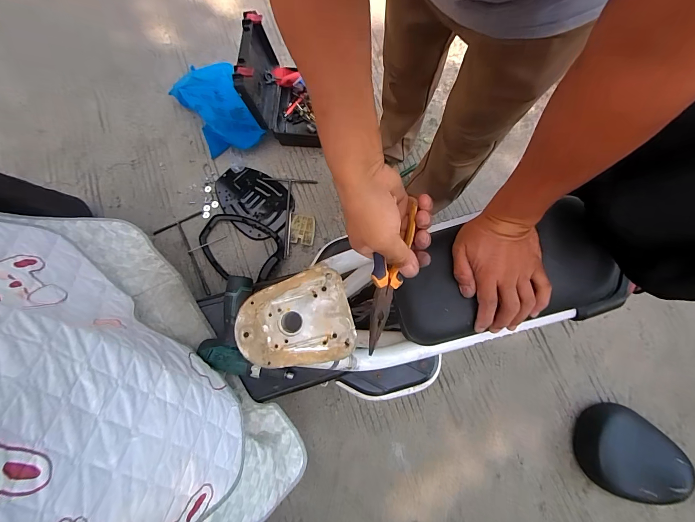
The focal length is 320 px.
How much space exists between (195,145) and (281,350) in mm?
1083

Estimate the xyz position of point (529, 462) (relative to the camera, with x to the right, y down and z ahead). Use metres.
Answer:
(0.527, 0.584, 0.932)

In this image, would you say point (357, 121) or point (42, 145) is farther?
point (42, 145)

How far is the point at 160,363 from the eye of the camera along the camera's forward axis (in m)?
0.543

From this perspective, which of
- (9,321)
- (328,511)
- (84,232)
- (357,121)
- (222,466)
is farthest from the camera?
(328,511)

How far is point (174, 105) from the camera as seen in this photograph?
1235 millimetres

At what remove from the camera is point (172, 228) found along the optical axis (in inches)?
44.43

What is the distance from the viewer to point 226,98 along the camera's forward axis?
1.209m

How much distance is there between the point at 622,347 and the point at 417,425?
2.279ft

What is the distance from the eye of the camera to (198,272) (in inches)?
42.94

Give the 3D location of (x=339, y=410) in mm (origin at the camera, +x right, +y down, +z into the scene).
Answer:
(-24, 460, 992)

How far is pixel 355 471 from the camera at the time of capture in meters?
0.944

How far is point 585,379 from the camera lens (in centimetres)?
100.2

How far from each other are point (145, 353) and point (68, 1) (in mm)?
1664

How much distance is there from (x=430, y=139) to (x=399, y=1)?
693mm

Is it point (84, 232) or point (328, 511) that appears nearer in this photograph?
point (84, 232)

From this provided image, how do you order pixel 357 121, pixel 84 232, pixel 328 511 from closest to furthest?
1. pixel 357 121
2. pixel 84 232
3. pixel 328 511

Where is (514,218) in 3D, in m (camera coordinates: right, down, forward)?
(0.207, -0.053, 0.398)

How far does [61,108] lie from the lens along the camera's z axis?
1.242m

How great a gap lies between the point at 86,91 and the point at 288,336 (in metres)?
1.486

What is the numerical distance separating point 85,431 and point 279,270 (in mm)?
710

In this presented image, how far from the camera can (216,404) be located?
0.597m

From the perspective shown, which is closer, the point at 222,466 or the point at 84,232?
the point at 222,466
